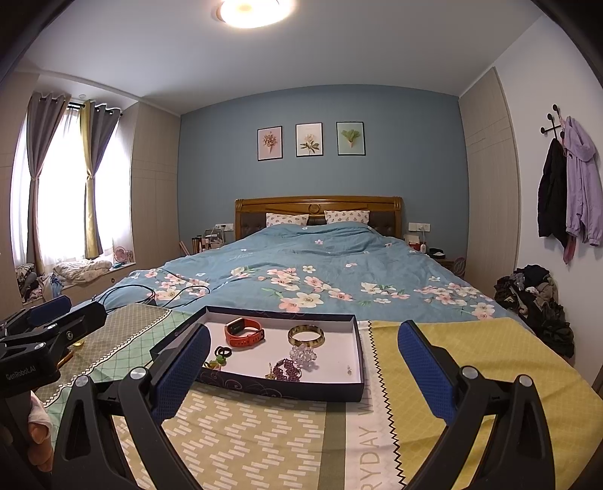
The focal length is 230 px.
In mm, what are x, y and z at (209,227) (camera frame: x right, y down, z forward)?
(-1180, -431, 2742)

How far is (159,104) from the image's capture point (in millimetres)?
1983

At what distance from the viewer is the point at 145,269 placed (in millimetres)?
2248

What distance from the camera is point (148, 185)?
2.193 meters

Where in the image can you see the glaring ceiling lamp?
(250, 11)

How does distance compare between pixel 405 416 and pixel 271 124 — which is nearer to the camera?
pixel 405 416

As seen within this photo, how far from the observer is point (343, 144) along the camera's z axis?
7.420ft

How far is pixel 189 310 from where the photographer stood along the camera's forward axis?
637 millimetres

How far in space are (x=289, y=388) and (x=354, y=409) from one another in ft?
0.267

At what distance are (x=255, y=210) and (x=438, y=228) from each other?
207.1 centimetres

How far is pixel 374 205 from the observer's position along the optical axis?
7.398 ft

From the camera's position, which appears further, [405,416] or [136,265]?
[136,265]

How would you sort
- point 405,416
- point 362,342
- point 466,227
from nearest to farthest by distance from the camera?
point 405,416 → point 362,342 → point 466,227

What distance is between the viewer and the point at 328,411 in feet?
0.735

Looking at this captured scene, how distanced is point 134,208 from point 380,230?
105.20 inches

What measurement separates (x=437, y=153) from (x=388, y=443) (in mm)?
2756

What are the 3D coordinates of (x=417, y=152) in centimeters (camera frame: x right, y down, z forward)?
(126.1, -120.1, 212.2)

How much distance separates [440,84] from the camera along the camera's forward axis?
167.7 centimetres
